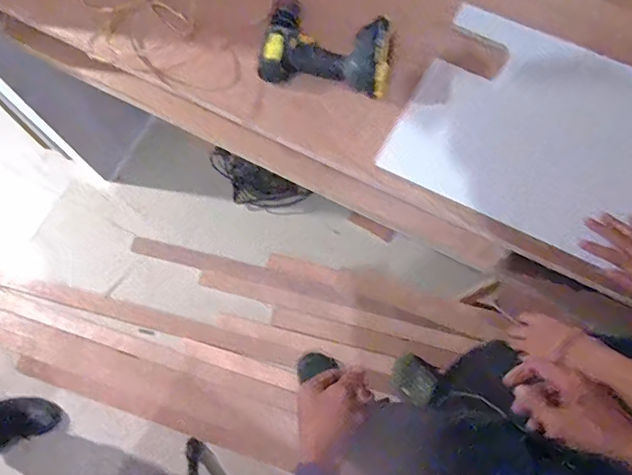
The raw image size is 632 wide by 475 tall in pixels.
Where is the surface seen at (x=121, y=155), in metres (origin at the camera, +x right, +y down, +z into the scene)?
(-0.621, -0.262, 1.537)

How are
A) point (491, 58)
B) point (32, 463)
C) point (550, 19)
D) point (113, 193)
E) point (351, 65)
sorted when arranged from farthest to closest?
point (113, 193), point (32, 463), point (550, 19), point (491, 58), point (351, 65)

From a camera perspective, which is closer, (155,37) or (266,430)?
(155,37)

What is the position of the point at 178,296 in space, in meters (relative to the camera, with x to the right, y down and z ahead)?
(-0.423, 0.180, 1.482)

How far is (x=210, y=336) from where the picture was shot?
1443 millimetres

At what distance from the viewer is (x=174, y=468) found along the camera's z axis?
4.311ft

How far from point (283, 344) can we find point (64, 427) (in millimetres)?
669

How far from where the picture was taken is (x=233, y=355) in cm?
141.7

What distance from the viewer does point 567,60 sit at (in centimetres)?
81.7

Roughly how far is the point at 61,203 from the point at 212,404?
0.85 meters

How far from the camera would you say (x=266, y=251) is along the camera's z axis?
1613 mm

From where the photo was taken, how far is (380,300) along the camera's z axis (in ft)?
4.98

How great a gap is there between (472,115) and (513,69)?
97 mm

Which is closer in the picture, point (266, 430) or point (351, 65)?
point (351, 65)

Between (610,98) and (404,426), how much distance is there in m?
0.64

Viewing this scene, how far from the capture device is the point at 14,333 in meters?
1.41

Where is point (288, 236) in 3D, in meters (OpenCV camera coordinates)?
(-0.090, -0.004, 1.588)

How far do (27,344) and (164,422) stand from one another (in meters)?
0.47

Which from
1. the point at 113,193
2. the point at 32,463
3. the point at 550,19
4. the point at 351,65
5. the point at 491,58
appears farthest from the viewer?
the point at 113,193

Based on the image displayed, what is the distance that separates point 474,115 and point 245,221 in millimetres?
894

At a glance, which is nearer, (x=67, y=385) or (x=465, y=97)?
(x=465, y=97)

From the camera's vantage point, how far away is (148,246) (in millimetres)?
1505

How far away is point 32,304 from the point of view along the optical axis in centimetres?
145.2
